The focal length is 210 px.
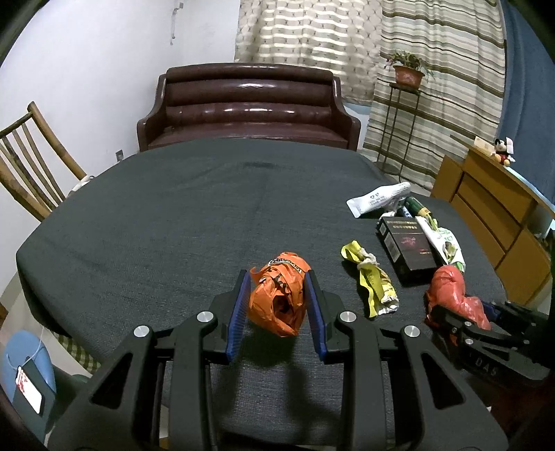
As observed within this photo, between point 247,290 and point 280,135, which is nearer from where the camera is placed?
point 247,290

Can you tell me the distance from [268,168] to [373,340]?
1.211 feet

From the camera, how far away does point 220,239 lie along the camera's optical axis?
9.28 inches

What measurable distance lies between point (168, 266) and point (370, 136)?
2339 mm

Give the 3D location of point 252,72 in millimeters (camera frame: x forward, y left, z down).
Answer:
(1713, 257, -1489)

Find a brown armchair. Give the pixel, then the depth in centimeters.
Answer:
(248,104), 185.4 centimeters

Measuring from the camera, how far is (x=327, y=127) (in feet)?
6.443

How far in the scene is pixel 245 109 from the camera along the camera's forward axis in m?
1.813

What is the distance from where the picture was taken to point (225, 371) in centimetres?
12.3

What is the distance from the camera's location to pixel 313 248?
0.772ft

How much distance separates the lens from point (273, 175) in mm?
373

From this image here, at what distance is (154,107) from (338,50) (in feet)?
6.366

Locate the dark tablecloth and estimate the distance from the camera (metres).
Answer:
[173,225], 0.247 metres

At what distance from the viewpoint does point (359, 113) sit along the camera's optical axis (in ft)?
6.619

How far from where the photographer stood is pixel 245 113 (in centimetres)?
181.6

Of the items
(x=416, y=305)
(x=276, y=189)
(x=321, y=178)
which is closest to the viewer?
(x=416, y=305)

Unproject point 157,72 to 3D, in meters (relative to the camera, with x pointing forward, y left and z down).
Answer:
(1.526, 1.247, -1.556)

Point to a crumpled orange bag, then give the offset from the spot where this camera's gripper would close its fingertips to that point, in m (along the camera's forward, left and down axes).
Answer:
(277, 301), offset (-0.023, 0.000, 0.006)

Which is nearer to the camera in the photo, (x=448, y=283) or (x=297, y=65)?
(x=448, y=283)

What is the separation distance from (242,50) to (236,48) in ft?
0.374
